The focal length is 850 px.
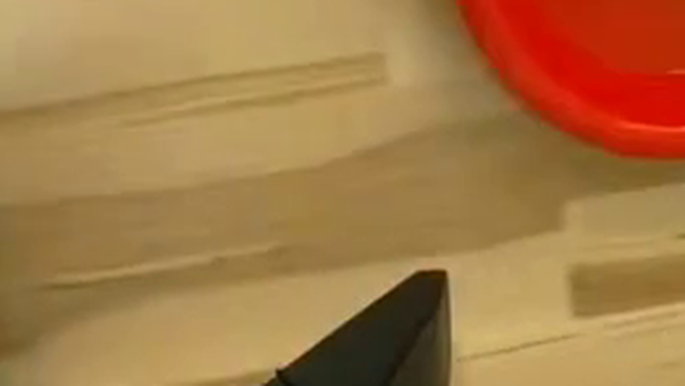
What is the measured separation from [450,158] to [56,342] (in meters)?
0.14

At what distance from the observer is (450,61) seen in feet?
0.86

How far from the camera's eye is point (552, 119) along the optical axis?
244mm

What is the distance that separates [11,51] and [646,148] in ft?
0.62

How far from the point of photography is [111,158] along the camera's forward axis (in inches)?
11.04

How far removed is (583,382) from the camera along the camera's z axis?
0.979ft

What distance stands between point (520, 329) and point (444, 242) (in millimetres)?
43

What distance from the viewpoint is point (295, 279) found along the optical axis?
0.954 ft

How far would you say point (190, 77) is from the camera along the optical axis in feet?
0.88

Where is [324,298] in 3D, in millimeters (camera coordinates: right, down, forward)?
(-4, 35, 292)

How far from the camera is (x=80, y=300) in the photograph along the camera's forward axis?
298 mm

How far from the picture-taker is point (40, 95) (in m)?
0.28

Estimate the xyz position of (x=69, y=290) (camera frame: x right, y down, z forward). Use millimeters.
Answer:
(-84, 31, 297)

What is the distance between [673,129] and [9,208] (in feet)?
0.67

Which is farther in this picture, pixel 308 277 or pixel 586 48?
pixel 308 277

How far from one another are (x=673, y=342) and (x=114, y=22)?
21.2 centimetres

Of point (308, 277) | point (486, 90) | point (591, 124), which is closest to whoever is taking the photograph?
point (591, 124)

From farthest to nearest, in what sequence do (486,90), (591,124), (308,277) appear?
(308,277) > (486,90) > (591,124)

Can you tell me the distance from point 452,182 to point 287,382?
20.4 cm

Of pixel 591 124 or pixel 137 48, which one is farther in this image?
pixel 137 48

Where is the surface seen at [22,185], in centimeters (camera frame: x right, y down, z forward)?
(-9.5, -0.3, 28.5)

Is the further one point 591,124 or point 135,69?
point 135,69

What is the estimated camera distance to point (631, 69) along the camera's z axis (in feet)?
0.83
